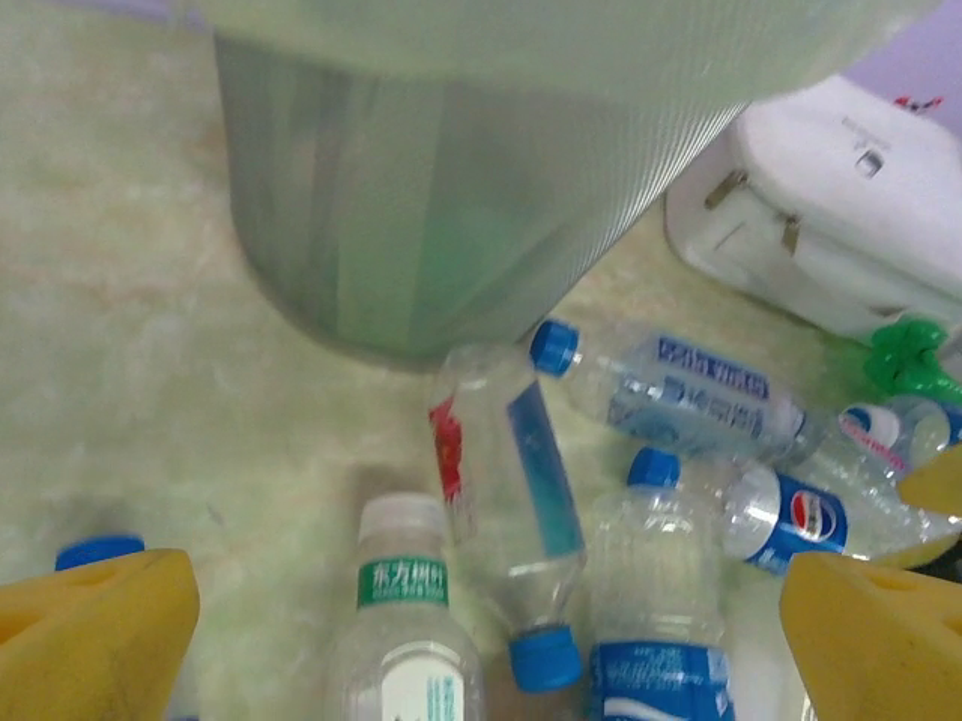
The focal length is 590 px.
### 1 inch: is the blue-capped bottle @ x=513, y=514 wider than that? True or false?
true

### How far from the camera would you say the small bottle @ x=659, y=664 is in inches?
9.9 inches

### What's the physical length of the blue-capped bottle @ x=513, y=514 in inches?
6.4 inches

### What's the z-distance of the blue-capped bottle @ x=513, y=514 from the camera in inches?
10.8 inches

